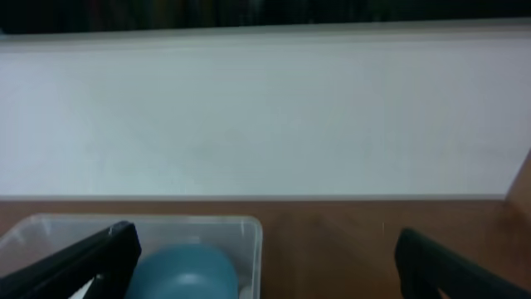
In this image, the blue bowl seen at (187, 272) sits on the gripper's left.
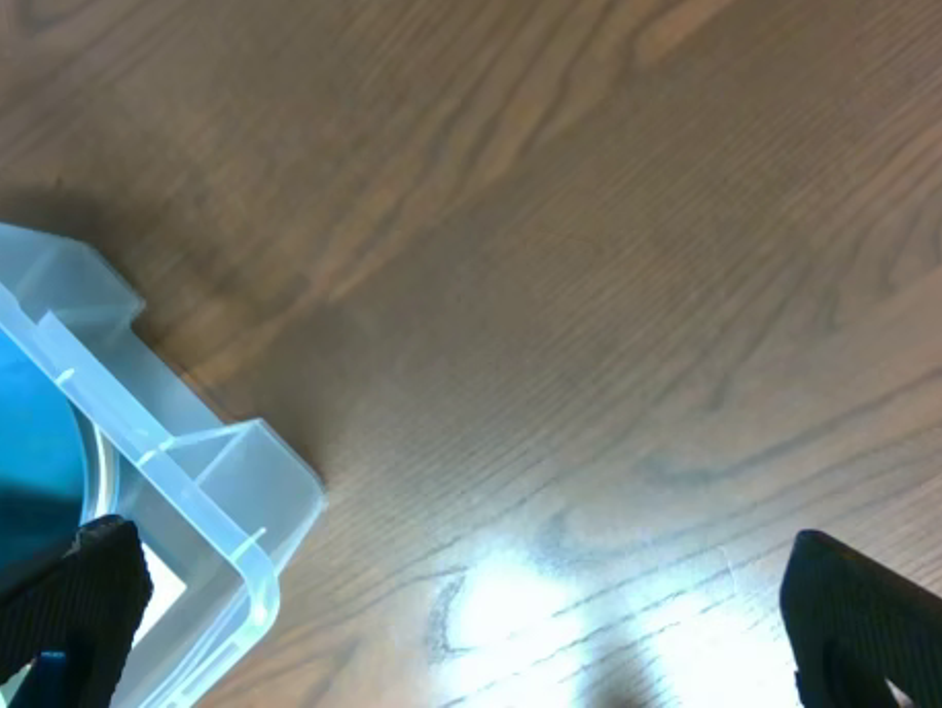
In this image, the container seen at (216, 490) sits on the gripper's left.
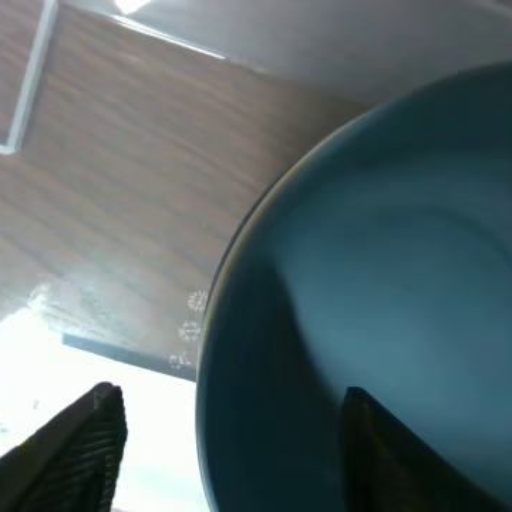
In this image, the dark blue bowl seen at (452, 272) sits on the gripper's right.
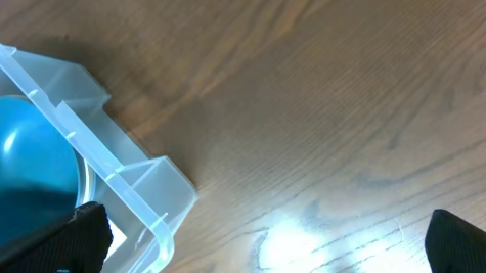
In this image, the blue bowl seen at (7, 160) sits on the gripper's left.
